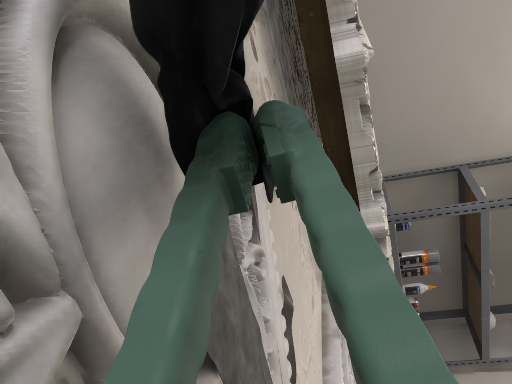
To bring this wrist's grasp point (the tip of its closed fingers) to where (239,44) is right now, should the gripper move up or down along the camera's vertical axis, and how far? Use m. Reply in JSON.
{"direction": "up", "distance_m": 0.033}

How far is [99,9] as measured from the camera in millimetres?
155

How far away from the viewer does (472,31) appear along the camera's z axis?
204.3cm

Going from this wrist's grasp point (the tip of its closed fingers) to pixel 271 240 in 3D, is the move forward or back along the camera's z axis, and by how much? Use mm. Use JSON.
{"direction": "forward", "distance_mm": 219}

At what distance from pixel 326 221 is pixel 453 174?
8.347 ft

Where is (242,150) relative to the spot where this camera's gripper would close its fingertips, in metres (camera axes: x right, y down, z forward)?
(-0.005, 0.006, -0.017)

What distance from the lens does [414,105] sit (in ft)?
7.38

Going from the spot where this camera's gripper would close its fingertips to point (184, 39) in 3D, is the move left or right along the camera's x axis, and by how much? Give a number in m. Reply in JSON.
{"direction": "left", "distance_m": 0.023}

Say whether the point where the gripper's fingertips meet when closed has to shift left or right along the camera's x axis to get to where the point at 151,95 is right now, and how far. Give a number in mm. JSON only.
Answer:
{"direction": "left", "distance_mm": 43}

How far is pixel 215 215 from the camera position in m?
0.12

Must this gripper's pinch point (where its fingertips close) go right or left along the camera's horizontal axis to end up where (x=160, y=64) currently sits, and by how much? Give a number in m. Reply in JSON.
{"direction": "left", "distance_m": 0.029}

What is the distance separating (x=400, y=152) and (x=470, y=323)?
126.1 centimetres

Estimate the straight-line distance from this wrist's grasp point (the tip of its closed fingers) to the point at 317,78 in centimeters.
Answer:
74.8

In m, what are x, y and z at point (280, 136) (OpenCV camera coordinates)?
(0.008, -0.018, 0.146)

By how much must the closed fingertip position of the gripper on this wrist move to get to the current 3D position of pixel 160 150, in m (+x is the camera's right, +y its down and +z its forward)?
(-0.038, 0.004, 0.006)

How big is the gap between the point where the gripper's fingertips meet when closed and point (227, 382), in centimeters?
11.2

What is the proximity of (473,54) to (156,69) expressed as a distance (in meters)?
2.25

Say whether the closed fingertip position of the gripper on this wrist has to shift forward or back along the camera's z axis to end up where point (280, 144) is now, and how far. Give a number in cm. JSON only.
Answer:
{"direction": "back", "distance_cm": 3.2}

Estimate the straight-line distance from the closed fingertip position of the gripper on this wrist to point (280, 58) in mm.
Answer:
584

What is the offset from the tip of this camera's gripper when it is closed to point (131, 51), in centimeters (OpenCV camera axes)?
(-5.1, -3.7, 1.1)
